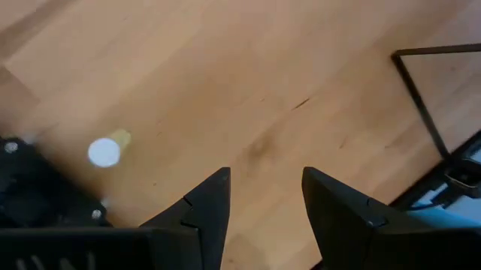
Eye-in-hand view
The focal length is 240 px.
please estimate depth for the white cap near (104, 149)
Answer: roughly 8.8 inches
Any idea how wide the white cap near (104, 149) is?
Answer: roughly 1.1 inches
